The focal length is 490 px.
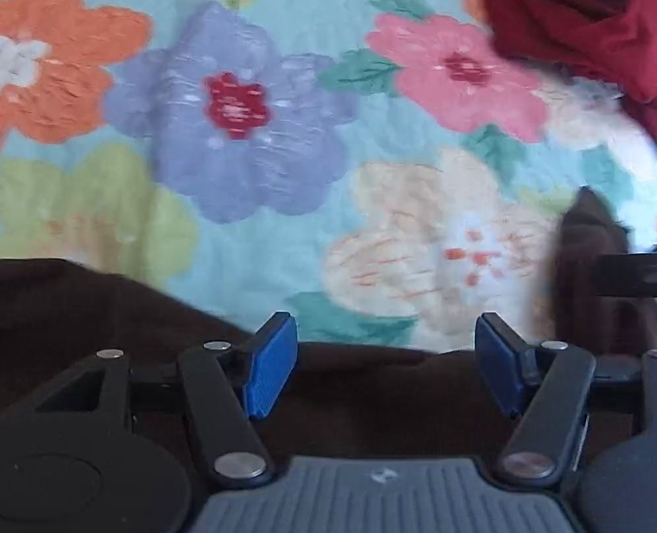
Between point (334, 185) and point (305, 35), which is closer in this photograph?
point (334, 185)

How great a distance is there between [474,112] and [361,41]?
100 millimetres

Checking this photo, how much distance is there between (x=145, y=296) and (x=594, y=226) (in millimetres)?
263

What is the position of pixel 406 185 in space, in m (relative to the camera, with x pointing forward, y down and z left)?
(0.282, -0.047, -0.045)

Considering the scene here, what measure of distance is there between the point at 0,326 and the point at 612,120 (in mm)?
477

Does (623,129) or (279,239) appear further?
(623,129)

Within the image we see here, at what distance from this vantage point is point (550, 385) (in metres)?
0.081

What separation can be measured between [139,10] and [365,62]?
6.50 inches

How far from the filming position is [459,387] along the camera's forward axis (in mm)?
181

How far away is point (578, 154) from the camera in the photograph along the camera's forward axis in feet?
1.130

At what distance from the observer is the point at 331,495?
5.8 cm

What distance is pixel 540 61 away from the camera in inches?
16.13

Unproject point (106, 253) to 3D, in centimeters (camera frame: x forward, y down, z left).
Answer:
(20.6, -0.4, 10.0)

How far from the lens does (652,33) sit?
0.354 meters

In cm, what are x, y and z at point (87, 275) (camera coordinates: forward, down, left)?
(17.8, 0.6, 9.6)

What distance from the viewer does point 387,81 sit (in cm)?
32.2

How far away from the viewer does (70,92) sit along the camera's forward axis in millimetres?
236

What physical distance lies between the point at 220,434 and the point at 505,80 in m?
0.387

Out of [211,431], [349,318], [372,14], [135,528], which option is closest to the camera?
[135,528]

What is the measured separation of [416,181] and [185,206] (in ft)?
0.443

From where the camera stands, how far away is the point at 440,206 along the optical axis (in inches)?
10.90

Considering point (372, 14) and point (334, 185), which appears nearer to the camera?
point (334, 185)

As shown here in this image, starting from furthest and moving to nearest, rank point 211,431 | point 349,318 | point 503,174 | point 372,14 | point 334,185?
point 372,14 > point 503,174 > point 334,185 > point 349,318 > point 211,431
